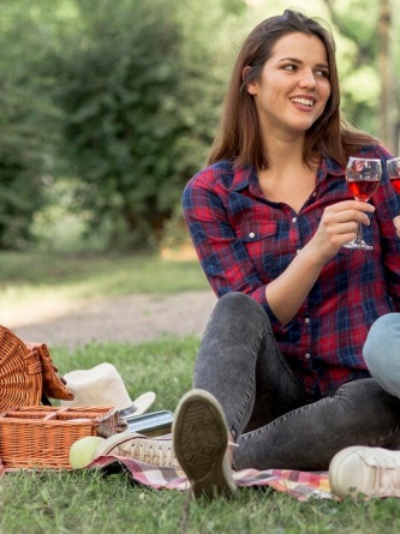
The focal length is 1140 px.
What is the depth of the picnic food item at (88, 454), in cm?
403.5
